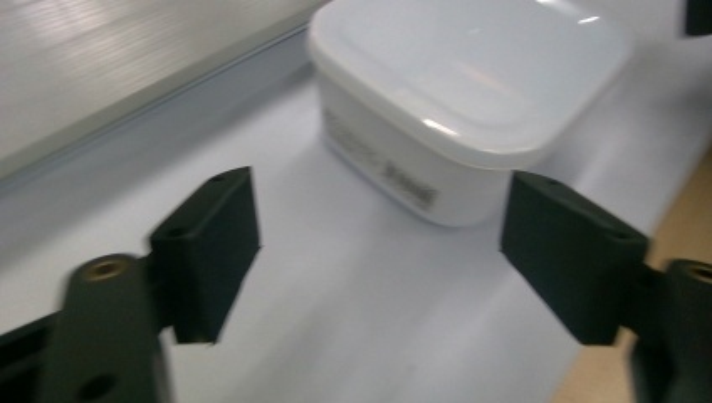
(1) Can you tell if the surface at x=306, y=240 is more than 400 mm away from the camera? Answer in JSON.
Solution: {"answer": false}
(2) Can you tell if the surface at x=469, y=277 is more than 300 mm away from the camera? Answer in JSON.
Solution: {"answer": false}
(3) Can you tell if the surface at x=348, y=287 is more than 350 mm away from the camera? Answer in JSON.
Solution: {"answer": false}
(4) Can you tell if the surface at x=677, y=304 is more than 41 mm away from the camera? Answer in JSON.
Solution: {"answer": true}
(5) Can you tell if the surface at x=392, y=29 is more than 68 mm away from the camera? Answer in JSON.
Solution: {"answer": true}
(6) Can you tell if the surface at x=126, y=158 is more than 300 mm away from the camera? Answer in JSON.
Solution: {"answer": false}
